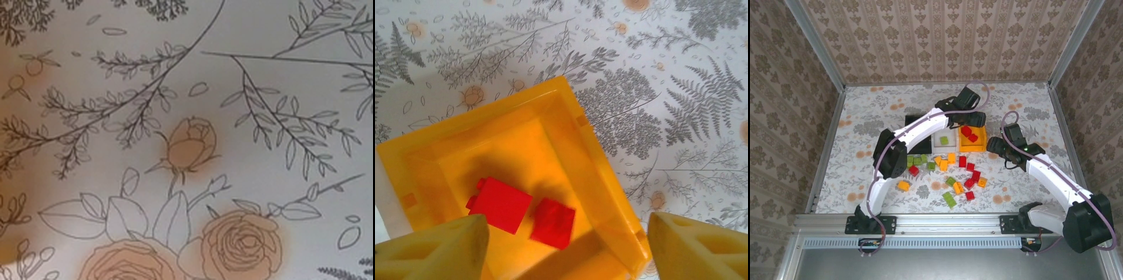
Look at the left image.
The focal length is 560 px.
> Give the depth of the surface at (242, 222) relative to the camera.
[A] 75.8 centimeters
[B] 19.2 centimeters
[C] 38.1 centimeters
B
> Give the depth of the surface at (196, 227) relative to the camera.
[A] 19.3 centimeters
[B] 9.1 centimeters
A
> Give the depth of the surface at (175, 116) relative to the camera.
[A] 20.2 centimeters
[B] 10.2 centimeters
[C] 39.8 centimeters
A
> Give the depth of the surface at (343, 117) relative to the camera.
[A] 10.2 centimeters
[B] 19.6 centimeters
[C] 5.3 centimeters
B
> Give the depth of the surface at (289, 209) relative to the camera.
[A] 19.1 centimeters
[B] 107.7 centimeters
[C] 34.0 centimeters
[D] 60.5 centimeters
A
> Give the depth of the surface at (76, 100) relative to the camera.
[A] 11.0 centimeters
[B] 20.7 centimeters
B
